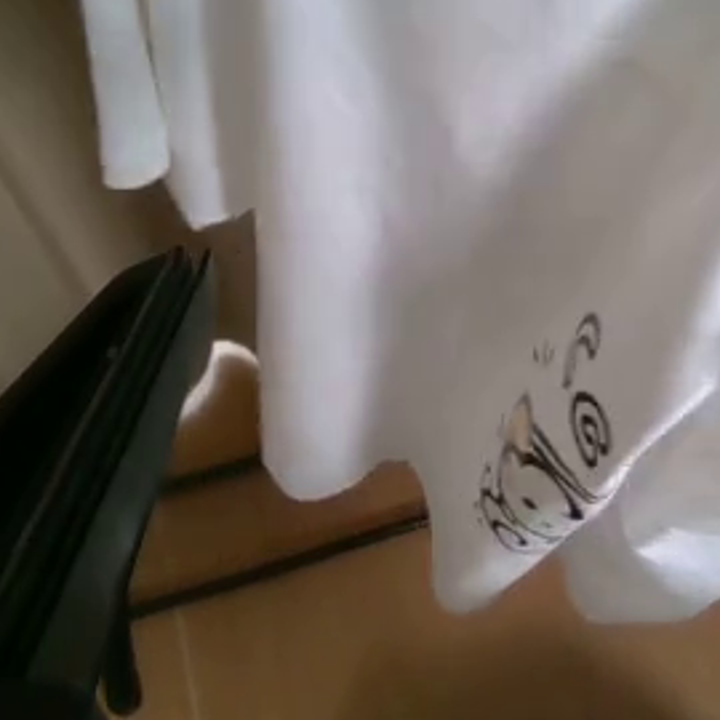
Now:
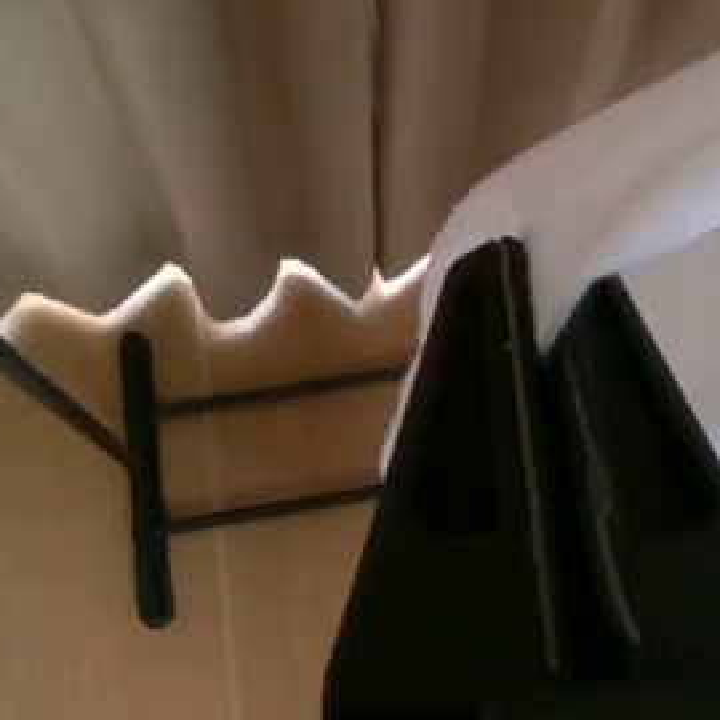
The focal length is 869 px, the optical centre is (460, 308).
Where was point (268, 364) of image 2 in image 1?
[210, 445]
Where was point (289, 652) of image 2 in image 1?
[257, 719]
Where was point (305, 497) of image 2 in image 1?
[258, 567]
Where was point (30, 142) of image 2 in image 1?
out of view
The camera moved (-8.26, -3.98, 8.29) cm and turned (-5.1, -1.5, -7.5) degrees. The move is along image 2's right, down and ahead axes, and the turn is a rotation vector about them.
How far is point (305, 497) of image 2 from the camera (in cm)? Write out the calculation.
Same point in image 1: (258, 567)
Lens distortion: small
Corrected for the turn = (258, 567) rotated by (5.1, 1.5, 7.5) degrees = (260, 458)
Shift in x = 260 - 305 = -45 px
Pixels from centre = 260 - 460 = -200 px
Depth = (focal length · move right - pixels from centre · move ahead) / shift = (869 · (-8.26) - (-200) · 8.29) / (-45) = (-7177.94 - (-1658)) / (-45) = -5519.94 / (-45) = 122.7 cm
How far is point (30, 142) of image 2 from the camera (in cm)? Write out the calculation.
Same point in image 1: out of view, so can't triangulate
Depth by eye ≈ 83.6 cm
